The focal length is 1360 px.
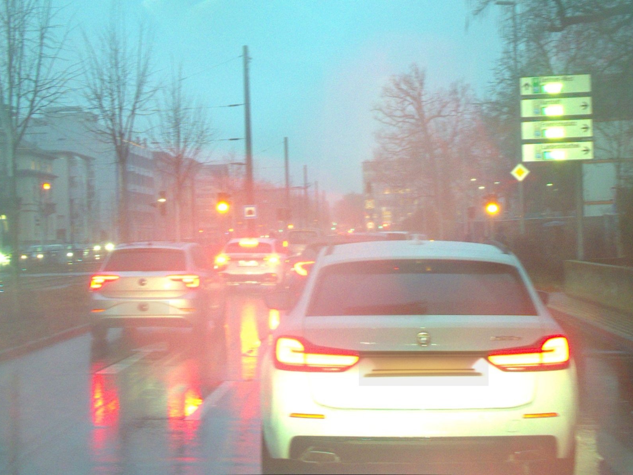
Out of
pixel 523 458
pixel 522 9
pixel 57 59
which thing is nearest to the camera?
pixel 523 458

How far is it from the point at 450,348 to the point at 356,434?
66 centimetres

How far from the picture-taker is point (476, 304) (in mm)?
7168

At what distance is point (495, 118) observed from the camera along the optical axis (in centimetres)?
3463

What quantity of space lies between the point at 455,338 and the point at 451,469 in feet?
2.22

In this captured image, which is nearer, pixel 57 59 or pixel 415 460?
pixel 415 460

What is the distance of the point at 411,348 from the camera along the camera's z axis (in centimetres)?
711

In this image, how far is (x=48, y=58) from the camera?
22287 millimetres

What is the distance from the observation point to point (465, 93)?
34641mm

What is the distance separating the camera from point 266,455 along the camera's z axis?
23.1 feet

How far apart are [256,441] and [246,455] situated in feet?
0.30

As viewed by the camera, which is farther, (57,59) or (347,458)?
(57,59)

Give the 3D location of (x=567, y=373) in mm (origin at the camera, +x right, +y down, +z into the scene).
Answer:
(1321, 713, 7129)

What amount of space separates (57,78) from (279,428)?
17.6 metres

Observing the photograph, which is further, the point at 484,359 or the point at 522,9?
the point at 522,9

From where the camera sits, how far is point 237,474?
701cm

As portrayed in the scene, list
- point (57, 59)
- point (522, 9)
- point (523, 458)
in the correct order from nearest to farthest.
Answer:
1. point (523, 458)
2. point (57, 59)
3. point (522, 9)

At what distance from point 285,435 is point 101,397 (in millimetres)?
12342

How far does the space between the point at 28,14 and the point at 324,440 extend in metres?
17.4

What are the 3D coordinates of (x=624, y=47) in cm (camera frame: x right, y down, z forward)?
(770, -472, 3386)

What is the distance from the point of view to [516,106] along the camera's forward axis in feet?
113

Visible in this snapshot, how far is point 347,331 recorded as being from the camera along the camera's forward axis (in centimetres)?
718

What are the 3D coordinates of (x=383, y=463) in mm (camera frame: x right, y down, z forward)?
(352, 1173, 7078)
